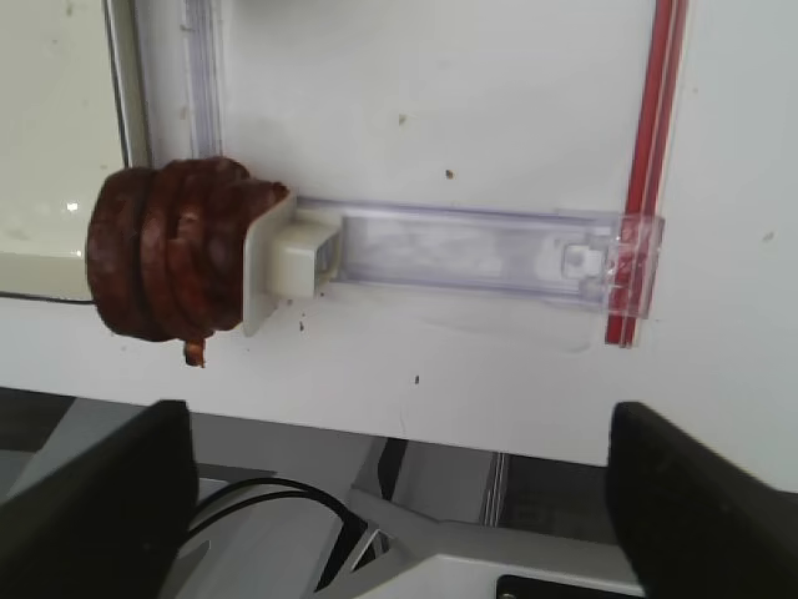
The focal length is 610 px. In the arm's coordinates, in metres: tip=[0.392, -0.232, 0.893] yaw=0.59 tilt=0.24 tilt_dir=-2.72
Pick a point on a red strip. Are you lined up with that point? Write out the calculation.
Red strip: at (644, 180)
Going straight down, the gripper lands at: (475, 260)
Error right in the picture ≈ 0.057 m
Error up in the picture ≈ 0.034 m
Picture right, in the arm's axes = (cos(yaw), sin(yaw)) = (cos(0.59), sin(0.59)) = (0.831, 0.556)
Picture up, in the arm's axes = (-sin(yaw), cos(yaw)) = (-0.556, 0.831)
Move = error right · picture right + error up · picture up = 0.057 · (0.831, 0.556) + 0.034 · (-0.556, 0.831) = (0.028, 0.060) m
Goal = tip + move = (0.392, -0.232) + (0.028, 0.060) = (0.420, -0.172) m
Distance to move = √(0.028² + 0.060²) = 0.066 m
Lined up (within 0.02 m)? 0.066 ≥ 0.02, so no
